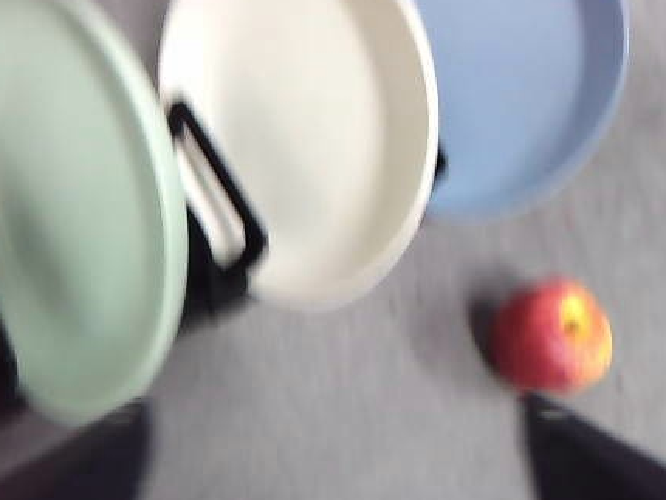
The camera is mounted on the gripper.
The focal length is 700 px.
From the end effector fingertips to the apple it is 33.6 centimetres.
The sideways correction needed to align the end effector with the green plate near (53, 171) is 13.7 centimetres left.
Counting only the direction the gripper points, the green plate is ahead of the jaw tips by 22.2 centimetres.
